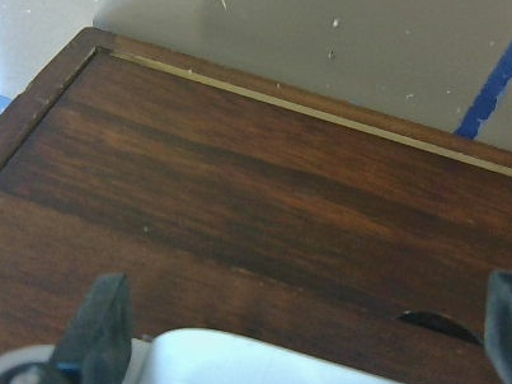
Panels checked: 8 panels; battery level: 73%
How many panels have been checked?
8 panels have been checked.

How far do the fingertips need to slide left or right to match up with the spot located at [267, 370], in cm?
Left: 1cm.

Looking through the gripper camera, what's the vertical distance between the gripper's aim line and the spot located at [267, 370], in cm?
Down: 2cm.

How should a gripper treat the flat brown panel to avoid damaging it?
Touch it gently and avoid dragging hard edges across it, so the surface isn't scratched.

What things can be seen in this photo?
A brown wooden panel with a raised border, a smooth white object, dark gripper fingers, a grey surface and a strip of blue tape are in view.

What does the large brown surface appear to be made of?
It appears to be made of wood.

